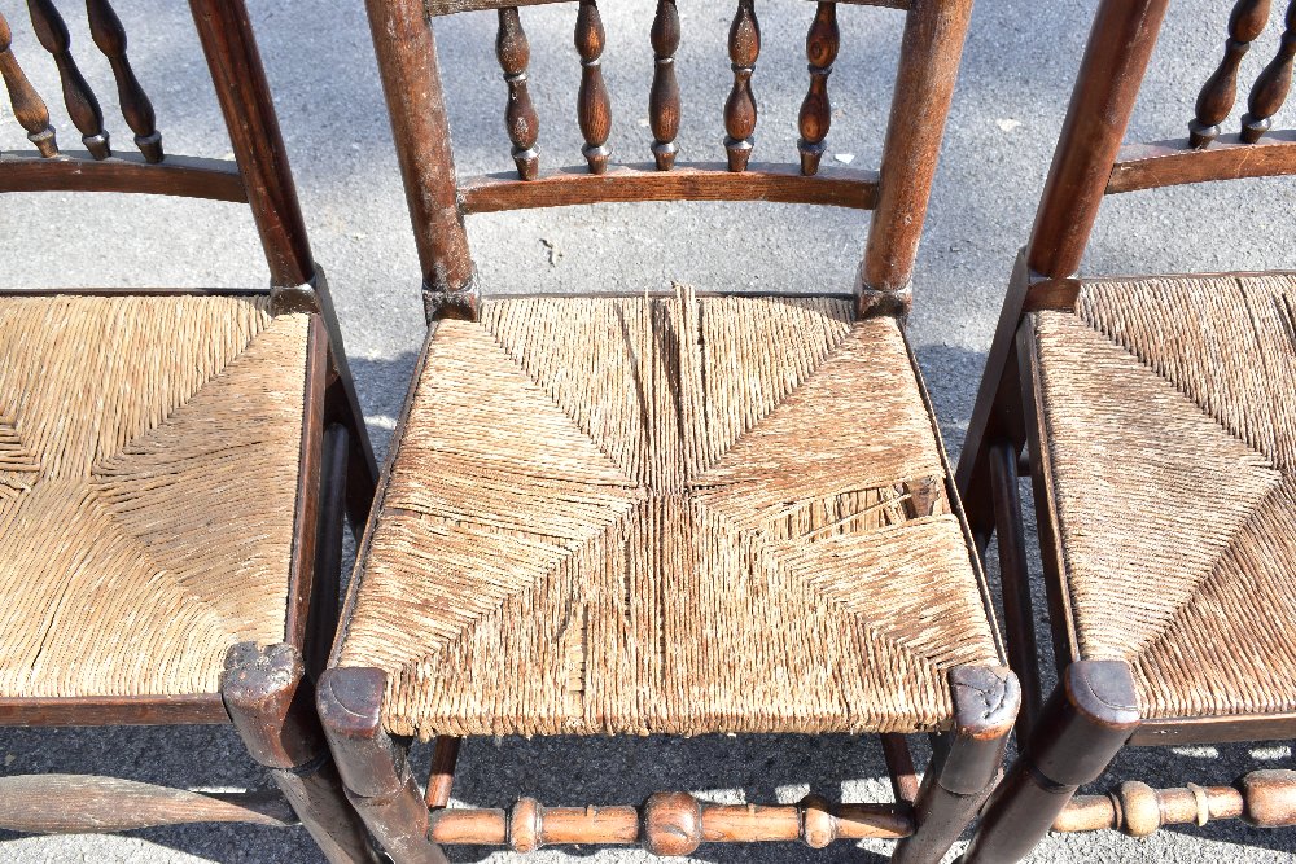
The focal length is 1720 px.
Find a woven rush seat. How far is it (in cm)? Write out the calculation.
Location: (664, 529)
Edges: (373, 529), (959, 523)
Size in the image = √((959 - 373)² + (529 - 523)²) = 586 px
True size ≈ 44.7 cm
Distance from the camera = focal length × true size / size in the image = 1720 × 44.7 / 586 = 131.2 cm
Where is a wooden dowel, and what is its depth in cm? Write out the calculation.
Location: (669, 824)
Edges: (428, 828), (910, 820)
Size in the image = √((910 - 428)² + (828 - 820)²) = 482 px
True size ≈ 38.5 cm
Distance from the camera = focal length × true size / size in the image = 1720 × 38.5 / 482 = 137.4 cm
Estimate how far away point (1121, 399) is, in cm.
138.8
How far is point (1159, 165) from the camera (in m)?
1.37
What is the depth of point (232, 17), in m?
1.30
